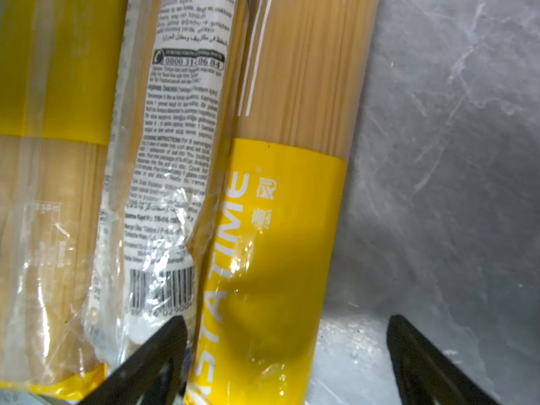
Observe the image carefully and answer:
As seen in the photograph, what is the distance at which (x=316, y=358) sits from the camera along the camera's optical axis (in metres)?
0.136

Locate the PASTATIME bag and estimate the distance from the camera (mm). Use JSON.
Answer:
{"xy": [279, 228], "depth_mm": 107}

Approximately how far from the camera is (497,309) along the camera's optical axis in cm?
11.7

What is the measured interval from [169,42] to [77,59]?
6.9 centimetres

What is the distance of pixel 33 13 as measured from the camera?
0.135 meters

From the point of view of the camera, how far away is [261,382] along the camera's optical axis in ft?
0.366

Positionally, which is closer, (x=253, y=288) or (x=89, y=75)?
(x=253, y=288)

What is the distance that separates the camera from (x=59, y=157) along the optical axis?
136 mm

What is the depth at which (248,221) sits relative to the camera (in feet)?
0.361

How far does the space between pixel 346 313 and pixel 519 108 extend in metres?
0.142

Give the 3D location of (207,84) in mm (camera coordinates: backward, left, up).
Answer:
(-101, 27, 49)

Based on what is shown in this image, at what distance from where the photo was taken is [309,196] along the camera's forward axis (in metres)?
0.107

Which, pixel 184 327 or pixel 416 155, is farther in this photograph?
pixel 416 155

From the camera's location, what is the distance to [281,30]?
0.109 metres

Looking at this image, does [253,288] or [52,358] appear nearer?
[253,288]

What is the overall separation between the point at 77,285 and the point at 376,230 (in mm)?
174

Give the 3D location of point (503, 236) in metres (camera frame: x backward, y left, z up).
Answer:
(-0.116, -0.126, -0.017)

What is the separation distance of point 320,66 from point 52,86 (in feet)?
0.486
